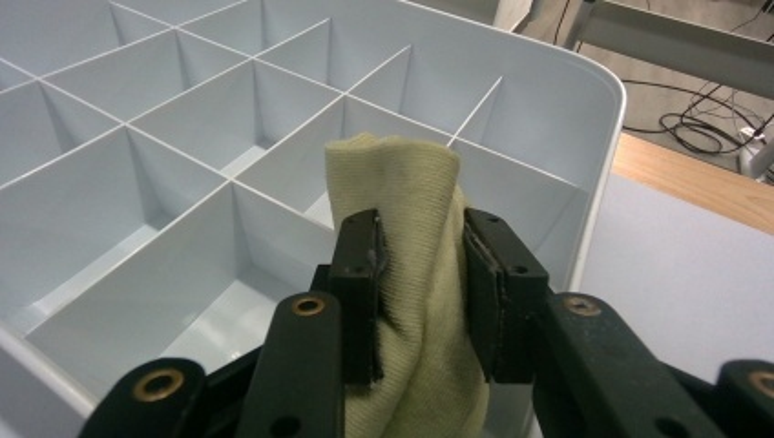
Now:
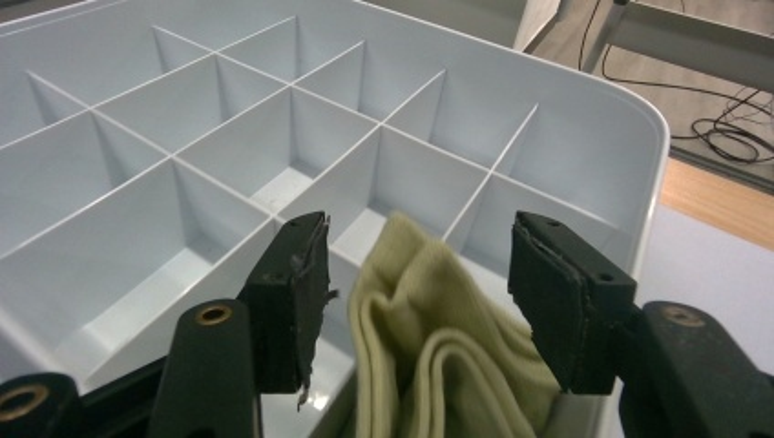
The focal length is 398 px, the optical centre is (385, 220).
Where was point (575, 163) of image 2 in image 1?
[541, 135]
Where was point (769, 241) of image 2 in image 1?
[726, 213]
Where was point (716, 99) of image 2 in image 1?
[682, 95]
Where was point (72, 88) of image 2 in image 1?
[19, 61]
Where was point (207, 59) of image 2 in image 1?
[166, 33]
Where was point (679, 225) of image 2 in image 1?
[643, 196]
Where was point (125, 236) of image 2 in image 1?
[75, 206]
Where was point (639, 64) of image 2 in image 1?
[610, 61]
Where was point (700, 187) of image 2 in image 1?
[662, 163]
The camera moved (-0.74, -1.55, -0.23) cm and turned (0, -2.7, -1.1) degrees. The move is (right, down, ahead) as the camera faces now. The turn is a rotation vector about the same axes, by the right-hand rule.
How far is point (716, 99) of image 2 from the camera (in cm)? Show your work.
Same point in image 1: (682, 95)
Lens distortion: small
Corrected for the turn = (682, 95) rotated by (0, 2.7, 1.1) degrees = (715, 96)
Parallax in y = 96 − 99 = -3 px, too small to triangulate
Depth by eye ≈ 162.8 cm
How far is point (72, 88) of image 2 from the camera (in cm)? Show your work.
Same point in image 1: (19, 61)
Lens distortion: small
Corrected for the turn = (19, 61) rotated by (0, 2.7, 1.1) degrees = (55, 61)
Parallax in y = 61 − 88 = -27 px
Pixels from centre = 61 − 220 = -159 px
Depth = (focal length × move down − pixels from centre × move ahead) / parallax = (398 × (-1.55) − (-159) × (-0.23)) / (-27) = (-616.9 − 36.57) / (-27) = -653.47 / (-27) = 24.2 cm
